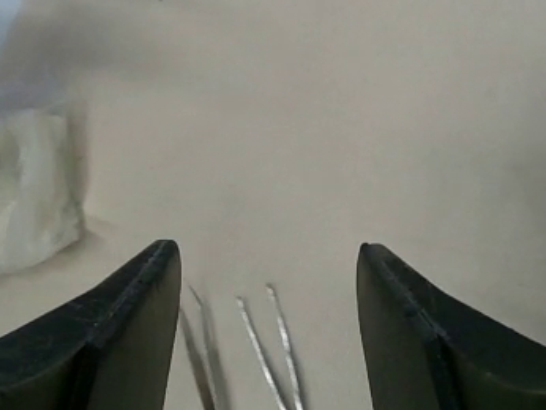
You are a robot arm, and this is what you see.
The camera depth at pixel (359, 387) is 10.9 inches.
Of pixel (253, 115) and pixel (24, 328), the more distant from the viewpoint is pixel (253, 115).
The photo places pixel (499, 101) at a depth of 10.6 inches.
